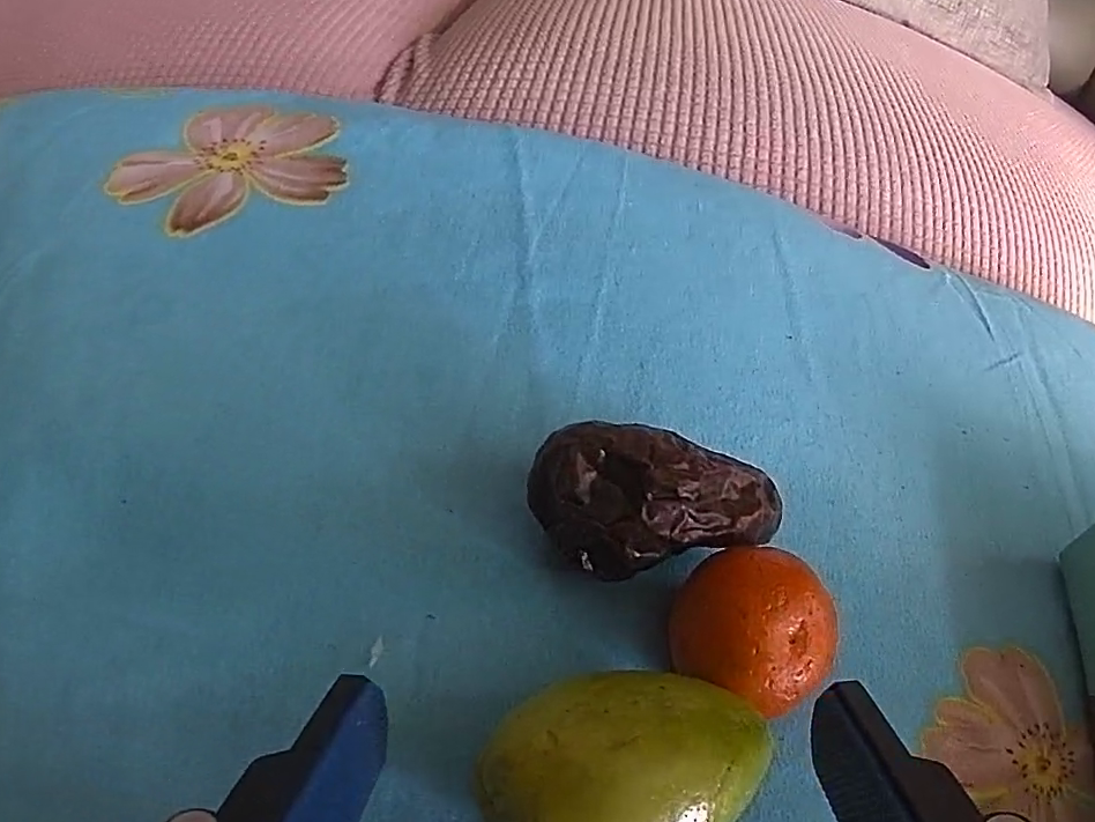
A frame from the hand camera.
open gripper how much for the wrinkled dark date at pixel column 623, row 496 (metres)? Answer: about 0.027 m
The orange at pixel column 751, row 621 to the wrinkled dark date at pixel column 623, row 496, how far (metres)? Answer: about 0.034 m
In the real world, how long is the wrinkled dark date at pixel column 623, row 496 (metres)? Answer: about 0.047 m
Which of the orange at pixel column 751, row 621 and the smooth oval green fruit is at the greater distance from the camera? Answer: the orange
